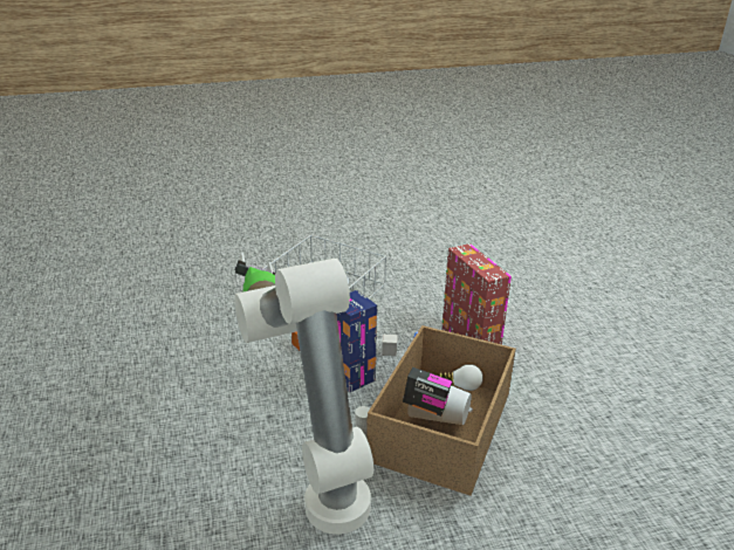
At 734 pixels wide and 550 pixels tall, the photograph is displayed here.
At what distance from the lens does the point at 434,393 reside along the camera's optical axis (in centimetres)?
125.0

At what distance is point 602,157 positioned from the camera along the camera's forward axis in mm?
2670

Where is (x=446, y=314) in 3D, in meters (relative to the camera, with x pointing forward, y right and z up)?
(1.594, 0.187, -0.093)

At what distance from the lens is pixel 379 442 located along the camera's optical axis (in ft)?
4.005

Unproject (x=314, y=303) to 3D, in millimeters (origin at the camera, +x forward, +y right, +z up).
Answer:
(1010, -79, -43)

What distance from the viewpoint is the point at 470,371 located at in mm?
1341

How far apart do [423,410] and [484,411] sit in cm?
14.9

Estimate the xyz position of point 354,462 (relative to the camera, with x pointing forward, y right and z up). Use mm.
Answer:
(1071, -21, -299)

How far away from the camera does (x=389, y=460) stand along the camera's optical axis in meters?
1.232

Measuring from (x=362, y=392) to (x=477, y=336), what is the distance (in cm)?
28.1

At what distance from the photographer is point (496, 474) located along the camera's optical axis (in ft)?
4.060

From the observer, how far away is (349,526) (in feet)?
3.637

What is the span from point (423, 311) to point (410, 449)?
1.809ft

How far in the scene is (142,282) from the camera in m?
1.807

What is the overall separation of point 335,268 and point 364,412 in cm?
35.6

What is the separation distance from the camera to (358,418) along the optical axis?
1253 millimetres

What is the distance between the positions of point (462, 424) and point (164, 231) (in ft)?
3.910

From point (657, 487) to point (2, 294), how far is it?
5.245 ft

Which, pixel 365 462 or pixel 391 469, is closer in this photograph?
pixel 365 462
